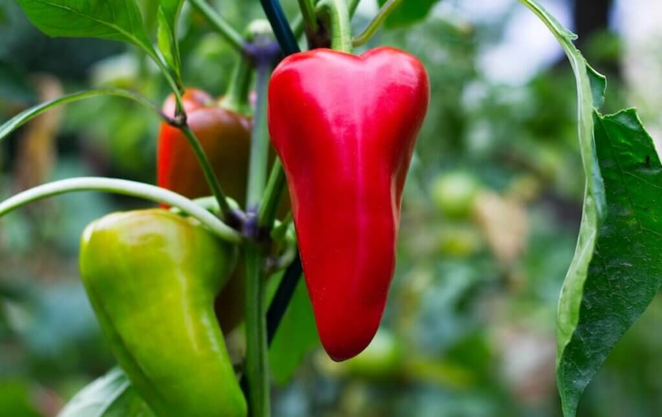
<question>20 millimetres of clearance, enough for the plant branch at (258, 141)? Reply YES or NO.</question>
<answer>YES</answer>
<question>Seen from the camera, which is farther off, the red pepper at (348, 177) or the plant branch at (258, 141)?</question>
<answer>The plant branch</answer>
